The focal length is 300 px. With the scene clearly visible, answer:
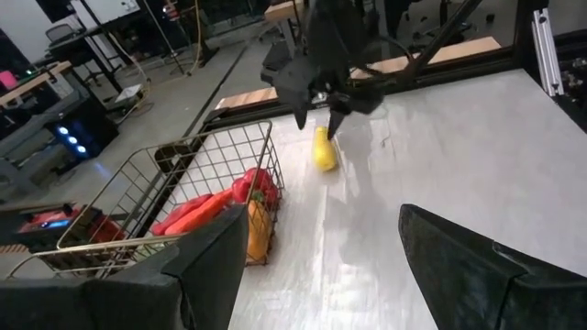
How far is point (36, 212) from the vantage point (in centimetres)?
175.8

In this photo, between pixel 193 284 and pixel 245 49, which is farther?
pixel 245 49

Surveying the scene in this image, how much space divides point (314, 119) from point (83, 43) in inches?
157.90

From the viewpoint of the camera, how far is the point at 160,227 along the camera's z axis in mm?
490

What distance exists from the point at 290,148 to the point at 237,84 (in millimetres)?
2980

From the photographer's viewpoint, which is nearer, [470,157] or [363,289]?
[363,289]

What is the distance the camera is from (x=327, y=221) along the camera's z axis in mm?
442

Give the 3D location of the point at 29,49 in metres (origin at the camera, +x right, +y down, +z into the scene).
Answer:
(-3.335, -1.489, 3.681)

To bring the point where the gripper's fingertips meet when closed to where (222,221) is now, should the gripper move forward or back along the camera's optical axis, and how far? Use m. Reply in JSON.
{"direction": "back", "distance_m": 0.020}

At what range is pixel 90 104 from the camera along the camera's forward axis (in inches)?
123.33

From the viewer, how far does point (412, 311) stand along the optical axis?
314mm

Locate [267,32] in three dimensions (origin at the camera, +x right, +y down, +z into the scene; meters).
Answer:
(-0.453, -2.112, 4.612)

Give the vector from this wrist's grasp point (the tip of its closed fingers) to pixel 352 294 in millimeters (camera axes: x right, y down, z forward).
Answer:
(56, 130, 238)

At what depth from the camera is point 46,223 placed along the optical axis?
1.62 meters

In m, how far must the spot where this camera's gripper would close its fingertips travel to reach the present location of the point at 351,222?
0.33

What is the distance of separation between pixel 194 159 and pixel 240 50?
4135mm

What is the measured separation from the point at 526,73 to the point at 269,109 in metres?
0.55

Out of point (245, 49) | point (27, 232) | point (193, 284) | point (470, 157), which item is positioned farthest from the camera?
point (245, 49)

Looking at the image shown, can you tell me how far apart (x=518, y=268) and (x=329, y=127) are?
39.1 cm

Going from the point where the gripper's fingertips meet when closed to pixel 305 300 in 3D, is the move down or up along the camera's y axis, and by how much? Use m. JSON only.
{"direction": "down", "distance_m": 0.142}

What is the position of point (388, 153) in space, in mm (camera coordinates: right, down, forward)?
(158, -25, 511)

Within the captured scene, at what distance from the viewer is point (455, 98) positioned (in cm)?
56.9

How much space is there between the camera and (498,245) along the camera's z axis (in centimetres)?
7.2

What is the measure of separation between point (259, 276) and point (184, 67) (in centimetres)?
478.7

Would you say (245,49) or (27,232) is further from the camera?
(245,49)

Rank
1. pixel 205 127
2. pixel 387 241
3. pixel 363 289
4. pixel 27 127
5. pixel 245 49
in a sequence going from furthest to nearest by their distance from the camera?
pixel 245 49 > pixel 27 127 > pixel 205 127 > pixel 387 241 > pixel 363 289

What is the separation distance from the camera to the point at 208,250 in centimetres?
7.1
